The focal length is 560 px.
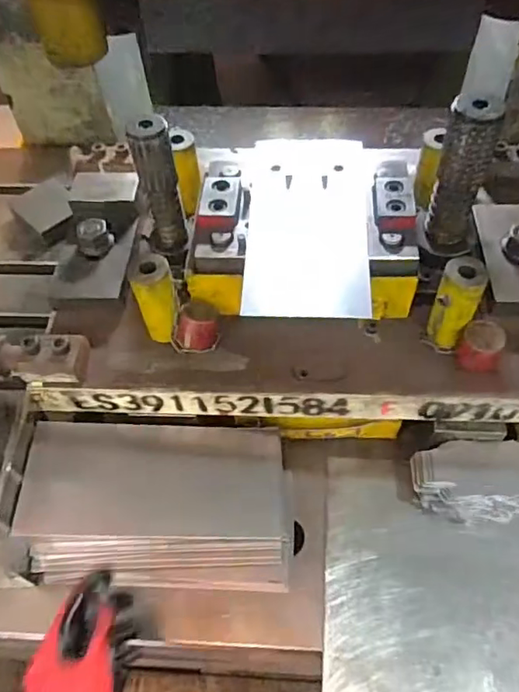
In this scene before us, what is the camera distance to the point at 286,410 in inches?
23.17

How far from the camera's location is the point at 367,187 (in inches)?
23.50

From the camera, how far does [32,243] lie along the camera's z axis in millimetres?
874

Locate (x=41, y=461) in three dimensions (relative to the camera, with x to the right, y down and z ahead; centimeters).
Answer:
(-22.6, 12.0, 58.0)

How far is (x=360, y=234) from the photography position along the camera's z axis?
0.562 metres

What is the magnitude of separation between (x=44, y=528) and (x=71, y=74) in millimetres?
737

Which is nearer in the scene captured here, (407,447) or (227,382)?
(227,382)

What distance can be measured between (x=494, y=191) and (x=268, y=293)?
0.403m

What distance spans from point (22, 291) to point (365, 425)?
0.575 metres

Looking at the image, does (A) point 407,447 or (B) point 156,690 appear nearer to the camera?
(A) point 407,447

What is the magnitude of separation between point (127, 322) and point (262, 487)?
0.250 m

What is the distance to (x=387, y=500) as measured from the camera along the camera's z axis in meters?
0.617

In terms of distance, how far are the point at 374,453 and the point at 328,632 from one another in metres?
0.201

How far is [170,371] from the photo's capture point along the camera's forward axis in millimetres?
586

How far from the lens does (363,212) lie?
0.575 m

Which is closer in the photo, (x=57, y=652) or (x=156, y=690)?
(x=57, y=652)

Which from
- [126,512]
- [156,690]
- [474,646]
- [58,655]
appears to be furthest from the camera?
[156,690]

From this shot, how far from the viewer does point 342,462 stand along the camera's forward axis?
25.35 inches

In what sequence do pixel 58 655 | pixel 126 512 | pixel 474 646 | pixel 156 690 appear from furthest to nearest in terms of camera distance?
1. pixel 156 690
2. pixel 126 512
3. pixel 474 646
4. pixel 58 655

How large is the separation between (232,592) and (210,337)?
0.265 meters

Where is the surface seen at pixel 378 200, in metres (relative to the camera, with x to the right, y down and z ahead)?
(0.124, -0.150, 0.578)

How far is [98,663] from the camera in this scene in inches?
16.46

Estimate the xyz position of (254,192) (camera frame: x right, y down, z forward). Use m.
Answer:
(-0.005, -0.165, 0.604)
